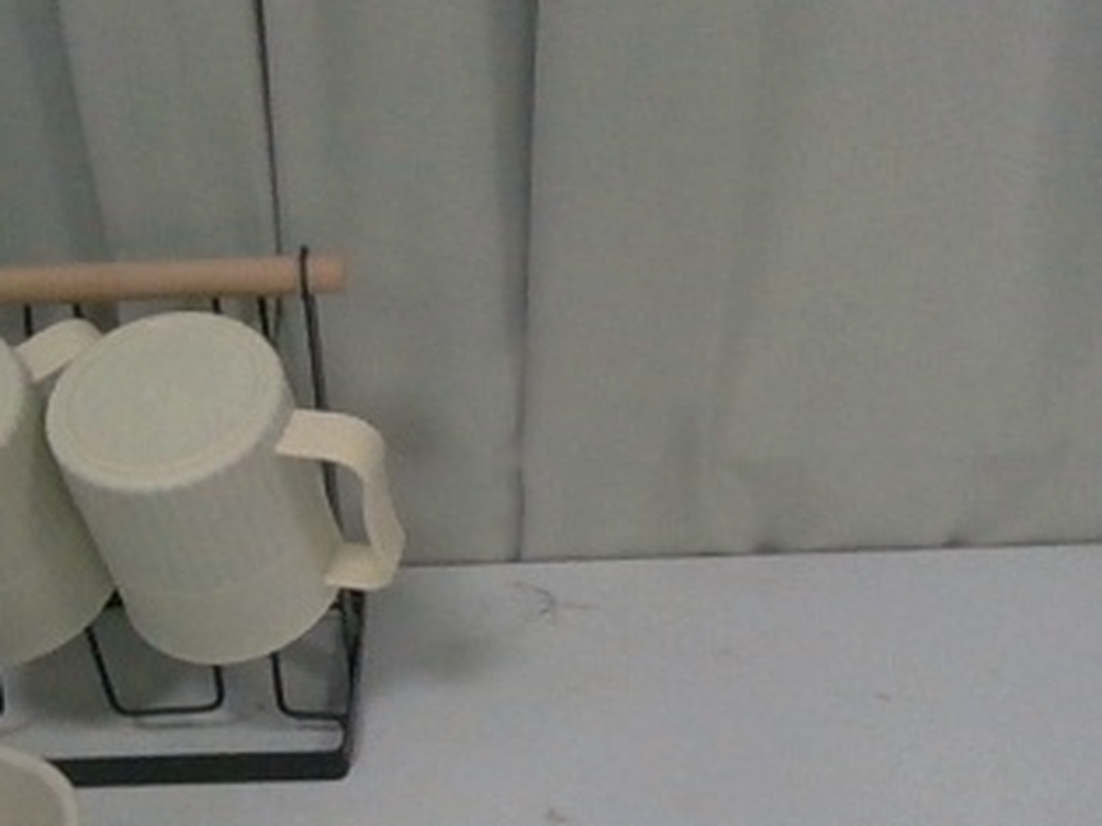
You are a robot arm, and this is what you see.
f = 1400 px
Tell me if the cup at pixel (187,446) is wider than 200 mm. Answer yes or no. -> No
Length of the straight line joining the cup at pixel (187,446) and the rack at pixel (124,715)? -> 0.161 m
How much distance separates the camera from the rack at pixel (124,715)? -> 0.534 m
